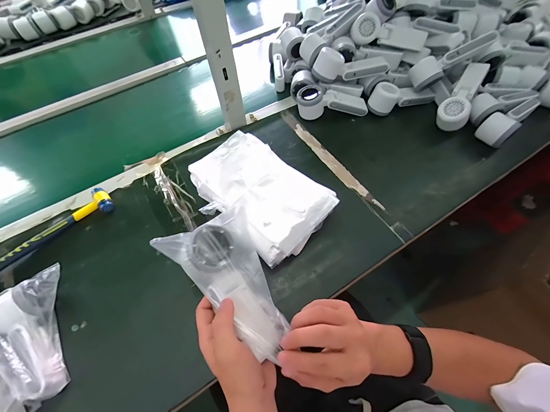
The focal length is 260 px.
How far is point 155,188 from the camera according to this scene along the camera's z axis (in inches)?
20.51

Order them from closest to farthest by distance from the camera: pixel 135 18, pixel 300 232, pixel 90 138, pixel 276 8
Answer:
1. pixel 300 232
2. pixel 135 18
3. pixel 276 8
4. pixel 90 138

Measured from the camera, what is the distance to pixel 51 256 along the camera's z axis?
0.451 metres

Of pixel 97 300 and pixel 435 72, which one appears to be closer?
pixel 97 300

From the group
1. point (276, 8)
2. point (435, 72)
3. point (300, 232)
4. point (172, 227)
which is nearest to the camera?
point (300, 232)

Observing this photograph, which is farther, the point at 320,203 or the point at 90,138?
the point at 90,138

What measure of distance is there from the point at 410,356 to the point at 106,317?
0.459 meters

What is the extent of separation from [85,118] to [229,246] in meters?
1.521

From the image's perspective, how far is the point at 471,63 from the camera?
559mm

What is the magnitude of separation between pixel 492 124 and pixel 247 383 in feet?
2.220

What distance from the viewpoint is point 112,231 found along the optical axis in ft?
1.577

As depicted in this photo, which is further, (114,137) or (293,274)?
(114,137)

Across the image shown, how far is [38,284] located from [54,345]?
0.093 m

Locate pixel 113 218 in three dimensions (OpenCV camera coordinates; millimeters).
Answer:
(-310, 25, 490)

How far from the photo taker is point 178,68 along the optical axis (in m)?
0.756

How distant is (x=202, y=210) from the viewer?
424mm

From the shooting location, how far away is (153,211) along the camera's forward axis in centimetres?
50.0

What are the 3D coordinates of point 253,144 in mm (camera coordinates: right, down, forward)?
(-43, -121, 497)

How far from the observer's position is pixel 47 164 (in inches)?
56.49

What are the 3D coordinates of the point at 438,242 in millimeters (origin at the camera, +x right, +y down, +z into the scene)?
(644, 143, 1005)

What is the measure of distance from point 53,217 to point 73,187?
131.7 cm

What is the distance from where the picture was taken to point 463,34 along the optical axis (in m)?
0.566

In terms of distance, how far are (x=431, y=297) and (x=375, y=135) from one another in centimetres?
65.9
